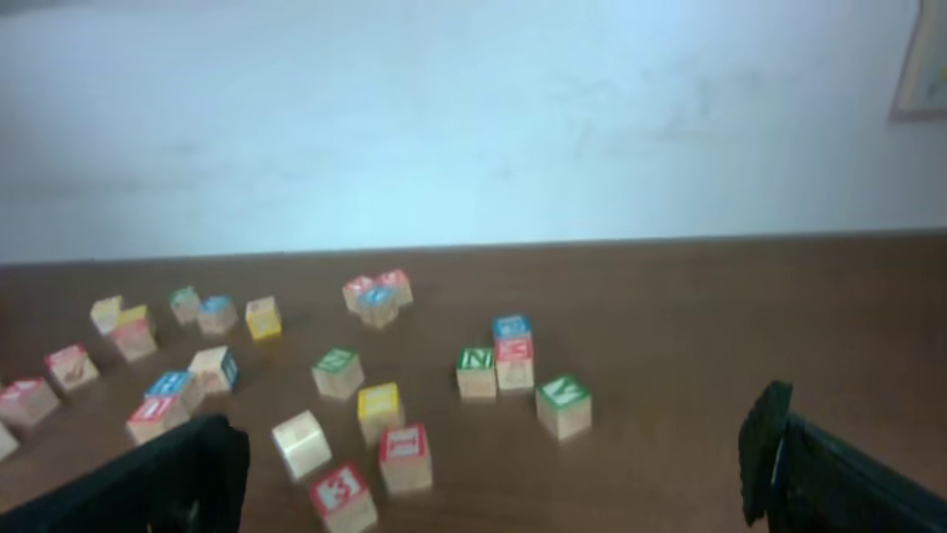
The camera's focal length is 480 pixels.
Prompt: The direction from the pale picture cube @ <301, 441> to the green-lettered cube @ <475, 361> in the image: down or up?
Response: up

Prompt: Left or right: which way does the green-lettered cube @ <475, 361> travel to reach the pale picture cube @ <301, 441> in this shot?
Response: left

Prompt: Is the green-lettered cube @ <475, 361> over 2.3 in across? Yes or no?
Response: no

